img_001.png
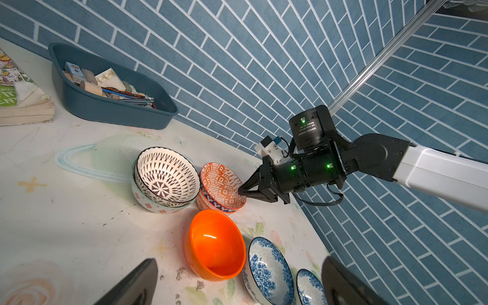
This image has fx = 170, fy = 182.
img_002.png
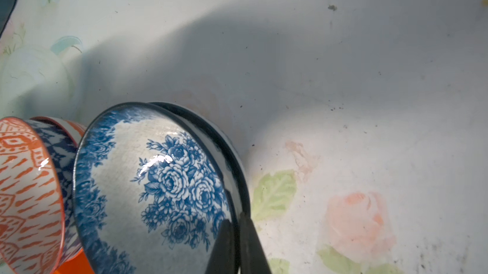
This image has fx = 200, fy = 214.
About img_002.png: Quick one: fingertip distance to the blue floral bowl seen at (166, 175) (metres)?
0.079 meters away.
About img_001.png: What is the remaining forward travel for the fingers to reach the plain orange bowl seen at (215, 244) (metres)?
Looks like 0.161 meters.
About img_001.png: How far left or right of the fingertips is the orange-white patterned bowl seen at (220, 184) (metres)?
My estimate is 0.042 meters left.
